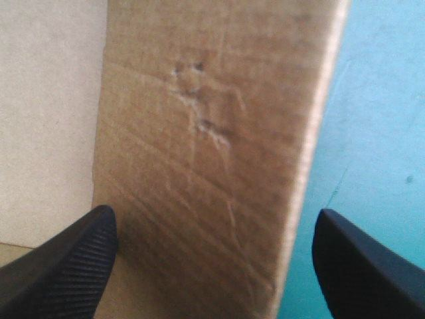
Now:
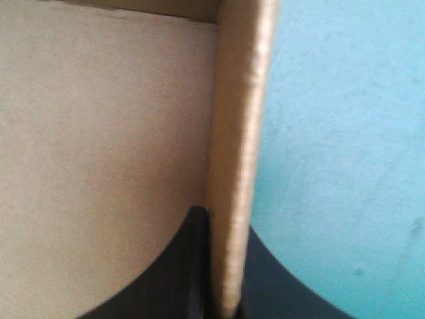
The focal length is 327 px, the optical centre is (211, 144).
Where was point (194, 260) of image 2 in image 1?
on the gripper
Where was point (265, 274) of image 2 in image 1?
on the gripper
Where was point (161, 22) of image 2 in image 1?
out of view
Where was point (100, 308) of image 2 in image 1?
on the gripper
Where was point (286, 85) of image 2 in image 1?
out of view
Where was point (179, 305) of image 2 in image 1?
on the gripper
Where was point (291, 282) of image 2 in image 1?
on the gripper
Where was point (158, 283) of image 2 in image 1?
on the gripper
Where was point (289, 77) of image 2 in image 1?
out of view
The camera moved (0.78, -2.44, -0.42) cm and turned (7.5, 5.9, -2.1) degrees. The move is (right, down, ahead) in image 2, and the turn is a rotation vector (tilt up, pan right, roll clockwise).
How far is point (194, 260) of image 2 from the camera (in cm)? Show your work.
In image 1: it moves with the camera, so can't triangulate
Depth ≈ 8.3 cm
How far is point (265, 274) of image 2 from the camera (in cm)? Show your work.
In image 1: it moves with the camera, so can't triangulate
Depth ≈ 7.7 cm
